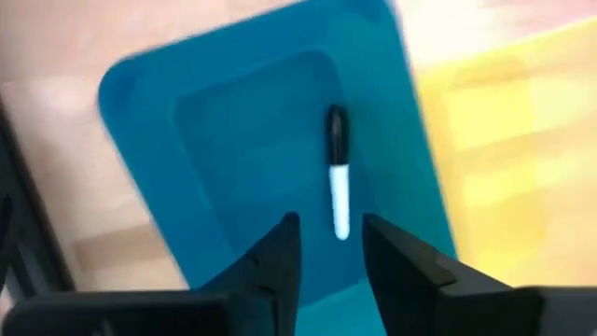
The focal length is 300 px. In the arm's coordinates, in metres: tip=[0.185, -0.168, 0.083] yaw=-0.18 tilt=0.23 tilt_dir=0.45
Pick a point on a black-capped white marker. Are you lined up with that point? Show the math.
Black-capped white marker: at (337, 173)
Where the gripper would land: (289, 167)
Offset right in the picture ≈ 0.031 m
Offset up in the picture ≈ -0.003 m
Picture right, in the arm's axes = (cos(yaw), sin(yaw)) = (cos(-0.18), sin(-0.18)) = (0.984, -0.179)
Picture up, in the arm's axes = (-sin(yaw), cos(yaw)) = (0.179, 0.984)
Move = offset right · picture right + offset up · picture up = 0.031 · (0.984, -0.179) + (-0.003) · (0.179, 0.984) = (0.030, -0.009) m
New position = tip + move = (0.185, -0.168) + (0.030, -0.009) = (0.215, -0.177) m
Length of the move = √(0.030² + (-0.009)²) = 0.031 m
Lined up (within 0.02 m)? 0.031 ≥ 0.02, so no
